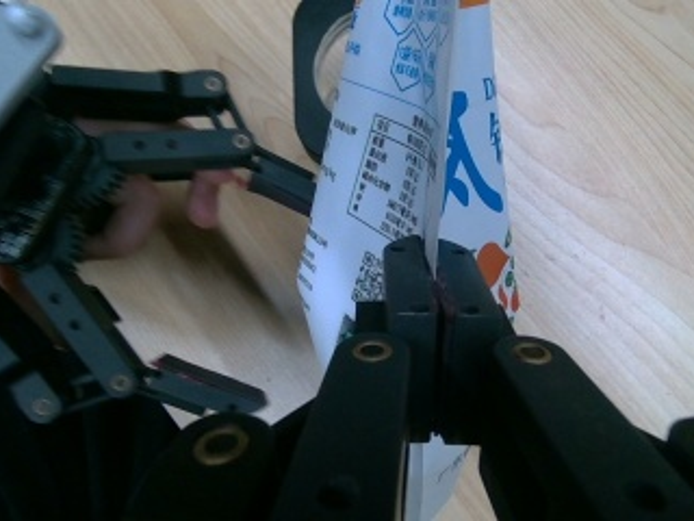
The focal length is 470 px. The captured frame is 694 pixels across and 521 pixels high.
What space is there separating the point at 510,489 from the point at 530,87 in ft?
0.813

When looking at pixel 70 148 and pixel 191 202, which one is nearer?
pixel 70 148

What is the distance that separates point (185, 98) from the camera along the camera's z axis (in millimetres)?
171

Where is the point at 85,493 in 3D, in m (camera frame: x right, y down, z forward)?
(-0.140, 0.126, 0.264)

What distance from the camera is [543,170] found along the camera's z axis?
25.6cm

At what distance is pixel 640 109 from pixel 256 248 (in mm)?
231

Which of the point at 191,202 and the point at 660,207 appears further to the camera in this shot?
the point at 660,207

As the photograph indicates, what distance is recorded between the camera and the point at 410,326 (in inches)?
3.19

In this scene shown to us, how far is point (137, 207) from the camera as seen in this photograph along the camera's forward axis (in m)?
0.194

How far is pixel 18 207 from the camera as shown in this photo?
0.494 feet

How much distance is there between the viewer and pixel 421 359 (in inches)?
3.21

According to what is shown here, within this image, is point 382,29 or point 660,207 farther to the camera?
point 660,207

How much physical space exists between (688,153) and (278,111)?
0.234 meters

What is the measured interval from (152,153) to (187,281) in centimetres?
11.2

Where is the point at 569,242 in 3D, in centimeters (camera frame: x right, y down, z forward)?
(12.3, -1.0, 25.1)

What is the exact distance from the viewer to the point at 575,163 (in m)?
0.255

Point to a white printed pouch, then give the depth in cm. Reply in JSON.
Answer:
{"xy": [404, 163], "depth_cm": 12.3}

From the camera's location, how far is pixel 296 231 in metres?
0.262
